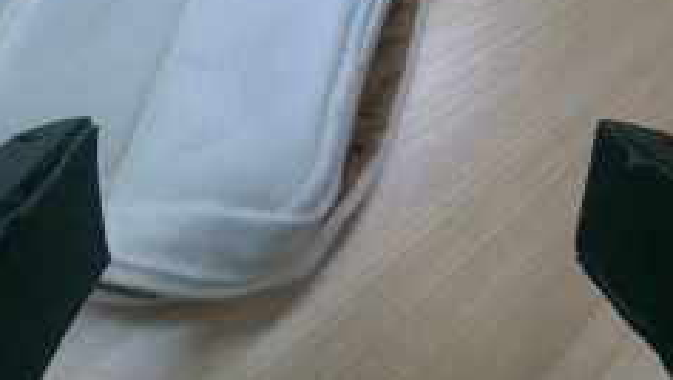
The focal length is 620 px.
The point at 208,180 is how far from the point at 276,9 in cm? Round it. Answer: about 6 centimeters
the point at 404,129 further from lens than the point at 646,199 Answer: yes
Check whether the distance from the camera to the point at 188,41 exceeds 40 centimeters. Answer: no
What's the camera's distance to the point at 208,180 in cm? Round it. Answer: about 16 centimeters
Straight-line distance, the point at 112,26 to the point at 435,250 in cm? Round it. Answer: about 12 centimeters
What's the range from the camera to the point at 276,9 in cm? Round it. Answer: about 18 centimeters
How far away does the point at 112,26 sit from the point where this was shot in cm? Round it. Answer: about 18 centimeters
